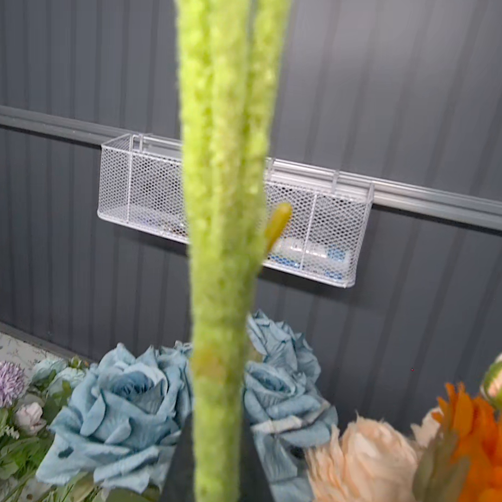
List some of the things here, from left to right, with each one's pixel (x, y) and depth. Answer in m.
- blue artificial rose: [59, 371]; 0.690 m
- blue artificial rose: [121, 424]; 0.176 m
- white mesh basket: [141, 188]; 0.573 m

